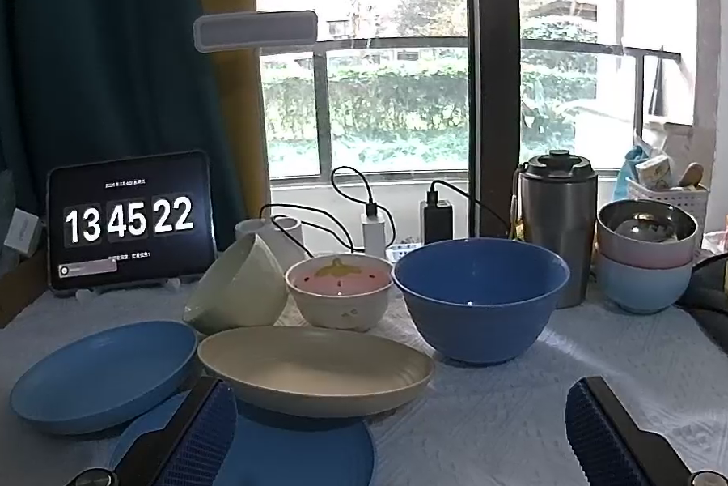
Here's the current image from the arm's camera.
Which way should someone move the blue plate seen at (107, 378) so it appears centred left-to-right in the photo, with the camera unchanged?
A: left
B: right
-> B
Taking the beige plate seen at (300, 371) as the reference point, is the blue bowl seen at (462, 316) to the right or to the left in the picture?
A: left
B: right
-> B
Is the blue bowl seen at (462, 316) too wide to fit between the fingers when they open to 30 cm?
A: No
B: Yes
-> A
